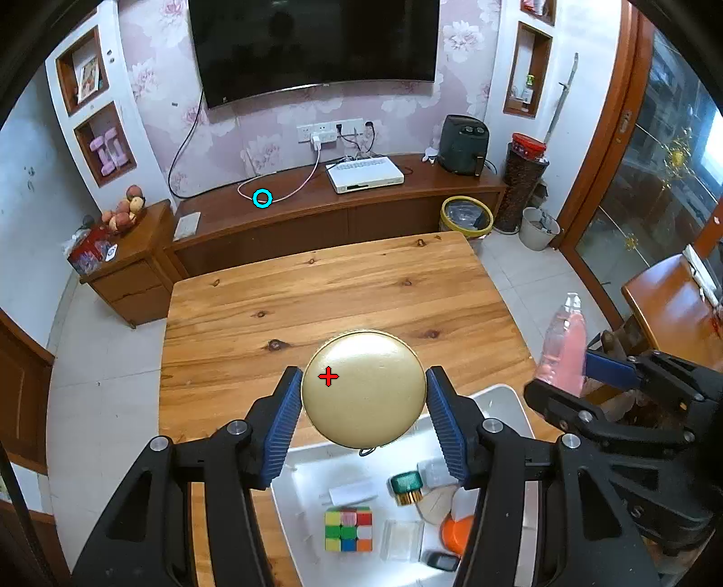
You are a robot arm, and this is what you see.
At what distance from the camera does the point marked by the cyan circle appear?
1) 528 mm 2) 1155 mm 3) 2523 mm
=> 2
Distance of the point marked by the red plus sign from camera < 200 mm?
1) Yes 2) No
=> 1
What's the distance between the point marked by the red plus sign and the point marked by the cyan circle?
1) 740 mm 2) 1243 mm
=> 2
